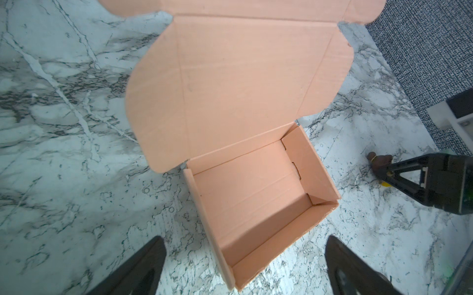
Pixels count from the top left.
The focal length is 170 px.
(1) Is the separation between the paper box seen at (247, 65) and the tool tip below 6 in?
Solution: Yes.
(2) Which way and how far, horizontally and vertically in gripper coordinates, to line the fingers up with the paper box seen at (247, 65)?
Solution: Right 0.1 in and up 3.4 in.
